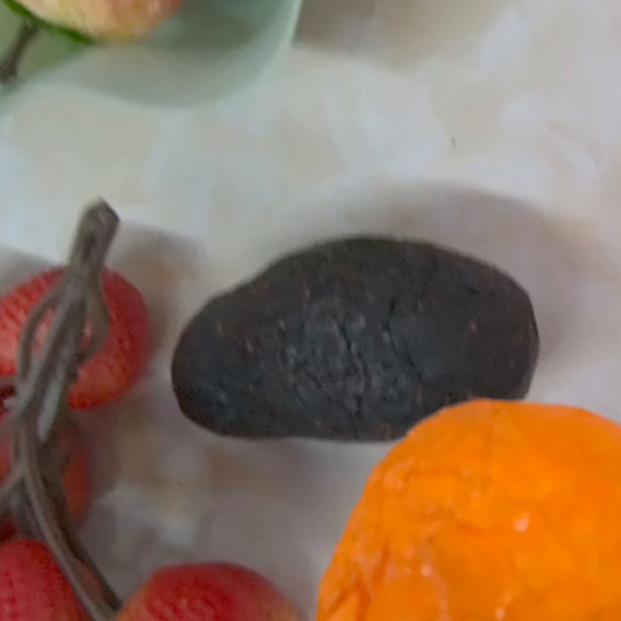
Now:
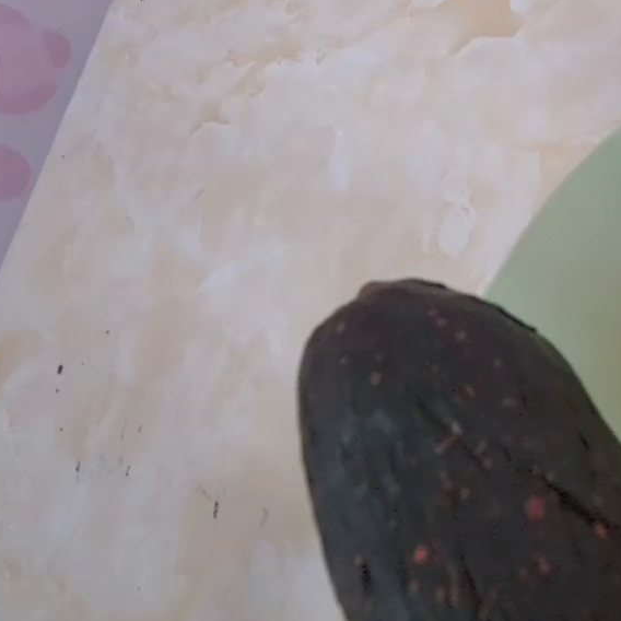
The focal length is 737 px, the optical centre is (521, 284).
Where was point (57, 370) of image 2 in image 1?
out of view
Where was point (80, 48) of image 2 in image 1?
out of view
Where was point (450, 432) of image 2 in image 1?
moved
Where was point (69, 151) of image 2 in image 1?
out of view
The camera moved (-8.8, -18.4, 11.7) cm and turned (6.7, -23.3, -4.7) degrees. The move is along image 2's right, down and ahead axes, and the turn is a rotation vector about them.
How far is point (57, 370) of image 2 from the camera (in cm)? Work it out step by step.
In image 1: out of view, so can't triangulate
Estimated depth ≈ 35.6 cm
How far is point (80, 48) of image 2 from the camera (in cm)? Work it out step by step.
In image 1: out of view, so can't triangulate
Estimated depth ≈ 49.3 cm
